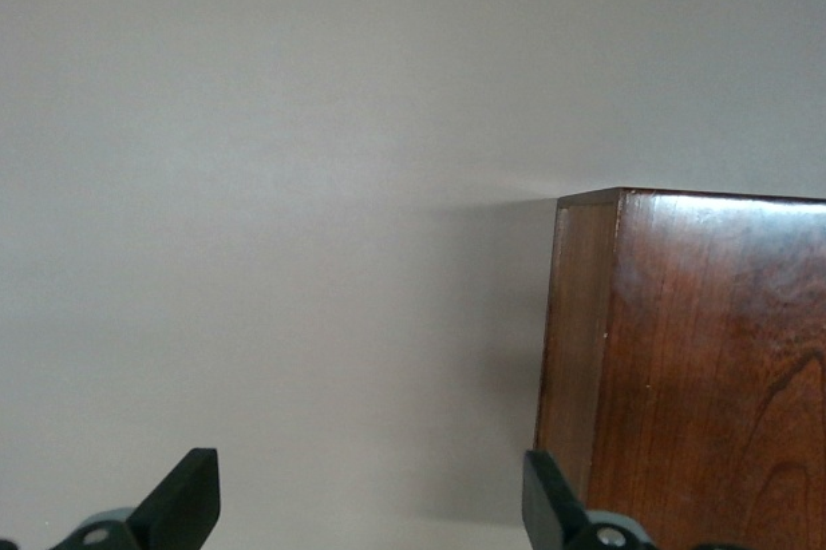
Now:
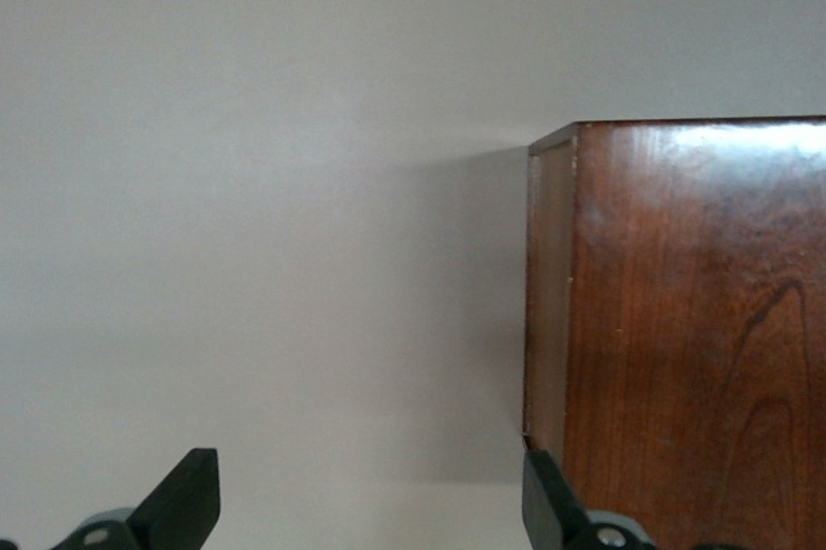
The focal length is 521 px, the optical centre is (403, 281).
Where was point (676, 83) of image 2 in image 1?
[700, 151]
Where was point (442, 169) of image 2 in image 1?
[473, 213]
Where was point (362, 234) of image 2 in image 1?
[389, 269]
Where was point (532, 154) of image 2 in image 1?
[561, 207]
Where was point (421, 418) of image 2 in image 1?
[431, 454]
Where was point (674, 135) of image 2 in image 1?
[711, 207]
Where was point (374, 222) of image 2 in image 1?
[402, 259]
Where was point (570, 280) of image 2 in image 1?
[605, 335]
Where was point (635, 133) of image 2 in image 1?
[675, 202]
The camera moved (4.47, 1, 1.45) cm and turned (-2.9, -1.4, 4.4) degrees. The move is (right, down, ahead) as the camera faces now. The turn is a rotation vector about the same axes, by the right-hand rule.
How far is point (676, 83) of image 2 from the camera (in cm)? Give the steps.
Match in image 1: (700, 151)
Lens distortion: small
Without the rotation = (700, 151) rotated by (2.9, 1.4, -4.4) degrees = (710, 97)
Shift in x = 710 − 676 = 34 px
Pixels from centre = 710 − 403 = 307 px
Depth = (focal length × move right − pixels from centre × move ahead) ÷ shift = (521 × 4.47 − 307 × 1.45) ÷ 34 = (2328.87 − 445.15) ÷ 34 = 1883.72 ÷ 34 = 55.4 cm
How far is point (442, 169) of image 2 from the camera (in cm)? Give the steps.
Match in image 1: (473, 213)
Lens distortion: small
Without the rotation = (473, 213) rotated by (2.9, 1.4, -4.4) degrees = (480, 180)
Shift in x = 480 − 442 = 38 px
Pixels from centre = 480 − 403 = 77 px
Depth = (focal length × move right − pixels from centre × move ahead) ÷ shift = (521 × 4.47 − 77 × 1.45) ÷ 38 = (2328.87 − 111.65) ÷ 38 = 2217.22 ÷ 38 = 58.3 cm
